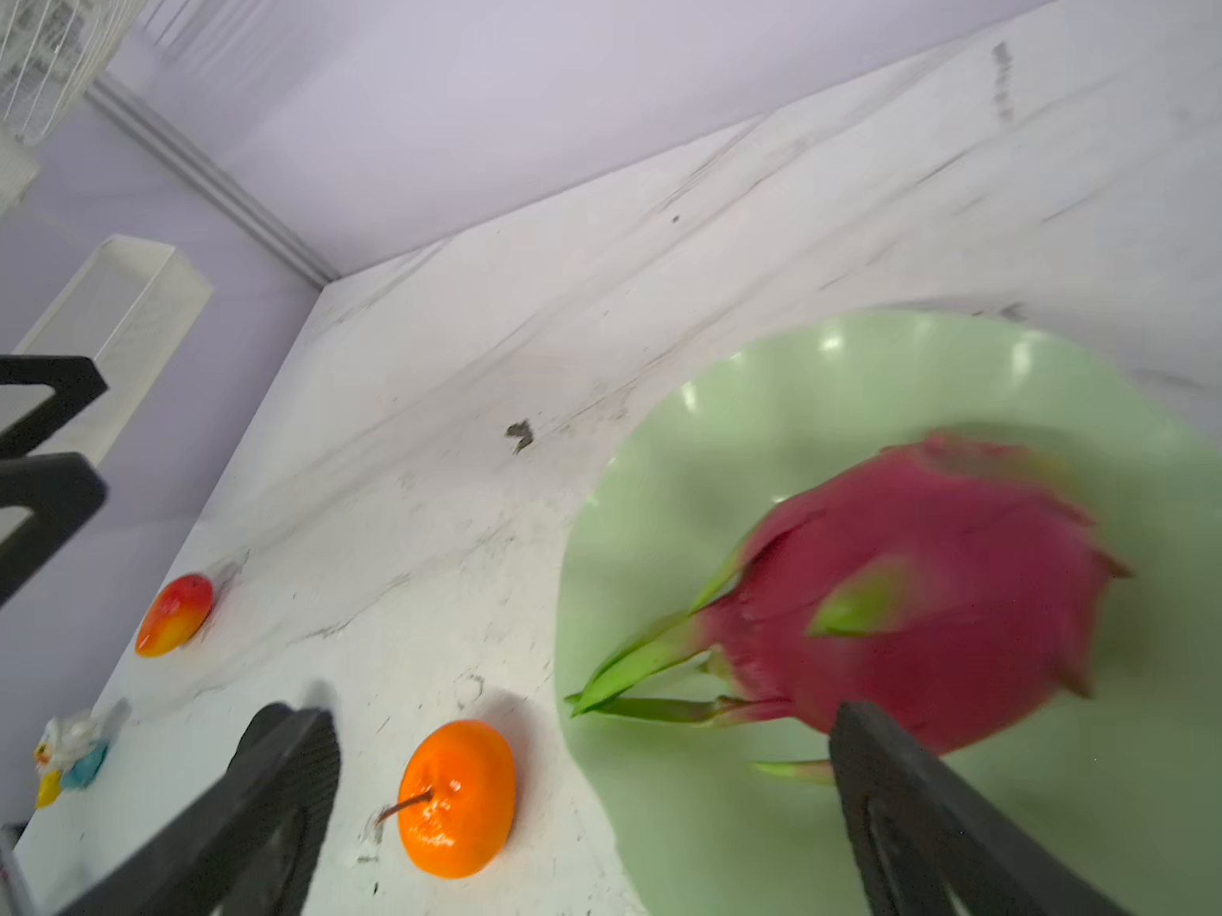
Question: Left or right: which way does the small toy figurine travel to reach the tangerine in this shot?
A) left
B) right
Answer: B

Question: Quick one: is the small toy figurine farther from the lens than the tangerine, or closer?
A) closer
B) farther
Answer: B

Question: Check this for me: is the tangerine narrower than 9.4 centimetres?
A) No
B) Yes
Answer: B

